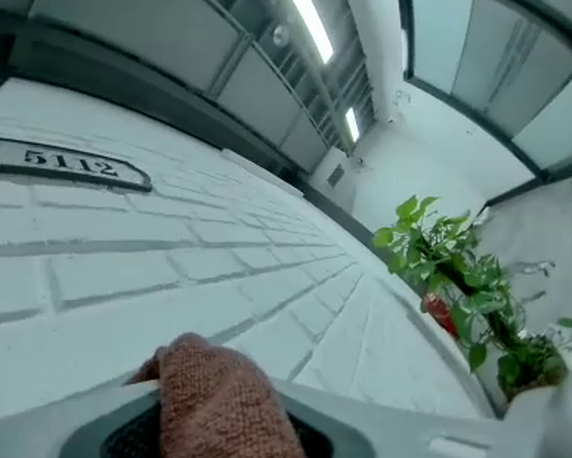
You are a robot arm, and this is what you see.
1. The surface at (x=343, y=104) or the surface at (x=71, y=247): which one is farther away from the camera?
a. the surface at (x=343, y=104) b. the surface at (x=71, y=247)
a
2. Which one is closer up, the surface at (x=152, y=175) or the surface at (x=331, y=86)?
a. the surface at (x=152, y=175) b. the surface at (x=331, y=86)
a
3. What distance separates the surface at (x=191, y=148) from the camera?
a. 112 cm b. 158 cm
a
